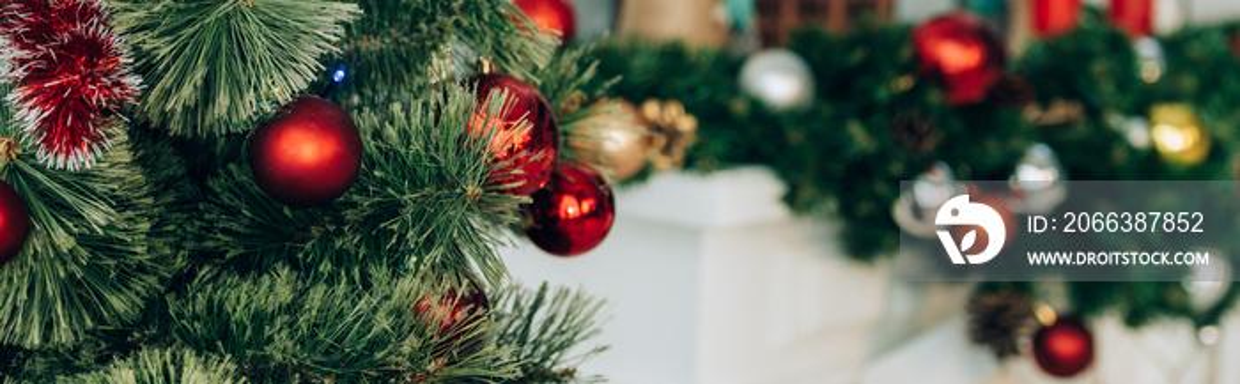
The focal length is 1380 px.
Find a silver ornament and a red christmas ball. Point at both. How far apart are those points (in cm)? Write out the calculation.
Silver ornament: at (778, 80), depth ~ 131.5 cm
Red christmas ball: at (518, 133), depth ~ 72.8 cm
Gap in the image plane ~ 21.9 cm
Depth gap = 131.5 - 72.8 = 58.7 cm
Distance = sqrt(gap in the image plane**2 + depth gap**2) = sqrt(21.9**2 + 58.7**2) = 62.7 cm
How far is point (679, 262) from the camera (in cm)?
130.0
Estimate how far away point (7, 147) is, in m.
0.647
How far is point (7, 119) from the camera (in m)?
0.648
